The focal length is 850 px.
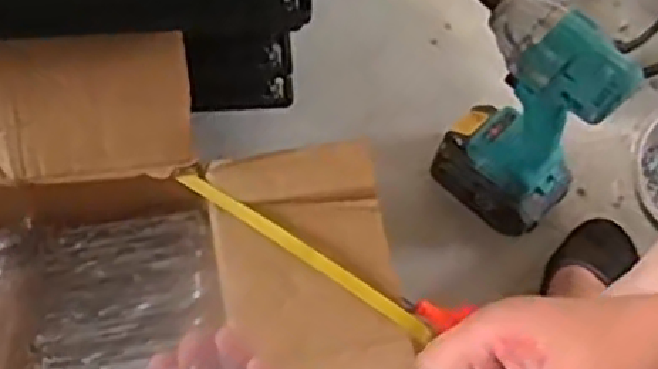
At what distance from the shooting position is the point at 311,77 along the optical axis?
3.246 ft

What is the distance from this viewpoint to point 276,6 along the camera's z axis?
69.2 centimetres

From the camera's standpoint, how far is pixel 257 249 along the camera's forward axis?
0.711m

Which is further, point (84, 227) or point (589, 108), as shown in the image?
point (84, 227)

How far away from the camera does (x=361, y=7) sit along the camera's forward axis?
1.016 metres

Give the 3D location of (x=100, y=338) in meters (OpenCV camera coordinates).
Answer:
(-0.220, 0.149, 0.792)

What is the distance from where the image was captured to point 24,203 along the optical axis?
810mm

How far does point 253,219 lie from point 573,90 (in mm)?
276

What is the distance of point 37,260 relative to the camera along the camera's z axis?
807mm

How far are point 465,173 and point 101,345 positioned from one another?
0.403 m

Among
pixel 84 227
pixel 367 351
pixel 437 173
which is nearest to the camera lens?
pixel 367 351

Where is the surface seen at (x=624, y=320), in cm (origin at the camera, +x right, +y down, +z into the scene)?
(11.6, 5.4, 35.9)

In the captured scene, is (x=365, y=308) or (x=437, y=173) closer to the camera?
(x=365, y=308)

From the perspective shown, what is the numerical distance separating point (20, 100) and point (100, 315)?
0.735 feet

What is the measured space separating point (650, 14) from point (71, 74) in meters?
0.698

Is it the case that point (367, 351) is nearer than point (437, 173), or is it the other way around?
point (367, 351)

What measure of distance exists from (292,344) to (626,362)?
0.370m

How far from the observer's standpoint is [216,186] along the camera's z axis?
2.412ft

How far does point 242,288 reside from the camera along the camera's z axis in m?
0.698

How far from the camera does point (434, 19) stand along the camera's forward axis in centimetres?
105.1

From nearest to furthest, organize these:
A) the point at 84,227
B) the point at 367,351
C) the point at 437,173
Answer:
the point at 367,351, the point at 84,227, the point at 437,173

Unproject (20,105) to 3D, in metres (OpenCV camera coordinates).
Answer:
(-0.271, -0.070, 0.719)

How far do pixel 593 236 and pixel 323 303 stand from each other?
333mm
